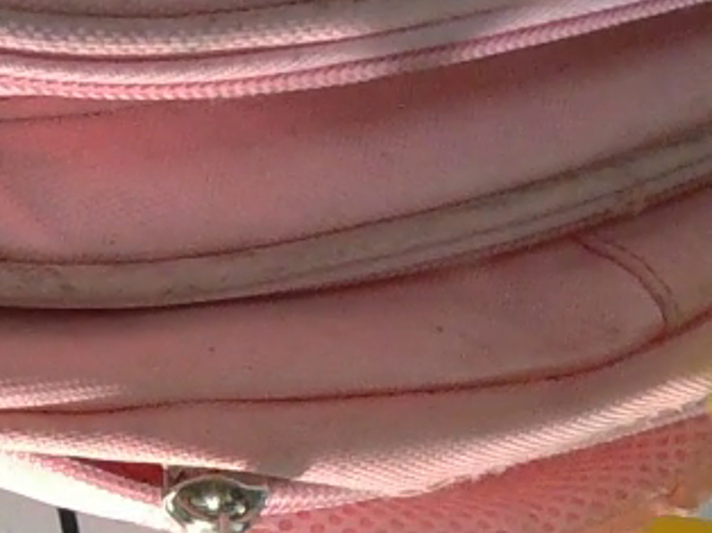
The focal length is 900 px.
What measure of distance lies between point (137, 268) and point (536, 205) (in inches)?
2.05

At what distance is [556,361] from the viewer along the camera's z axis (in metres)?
0.121

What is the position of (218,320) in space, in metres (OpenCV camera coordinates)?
(-0.017, 0.007, 0.107)

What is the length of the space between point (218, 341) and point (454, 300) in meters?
0.031

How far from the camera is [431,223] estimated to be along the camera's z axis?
115 mm

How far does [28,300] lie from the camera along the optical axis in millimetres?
100

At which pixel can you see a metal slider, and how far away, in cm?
(212, 502), 10.5 cm

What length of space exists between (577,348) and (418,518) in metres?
0.031

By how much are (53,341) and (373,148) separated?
1.78 inches

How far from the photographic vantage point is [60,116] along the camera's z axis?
10.3 centimetres

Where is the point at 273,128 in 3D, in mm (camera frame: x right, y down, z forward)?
(-10, -17, 110)

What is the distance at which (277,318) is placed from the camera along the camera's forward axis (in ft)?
0.360

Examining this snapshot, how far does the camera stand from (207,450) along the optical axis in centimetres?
10.2

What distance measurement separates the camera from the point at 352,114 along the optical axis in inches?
4.45

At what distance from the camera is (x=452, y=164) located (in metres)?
0.117
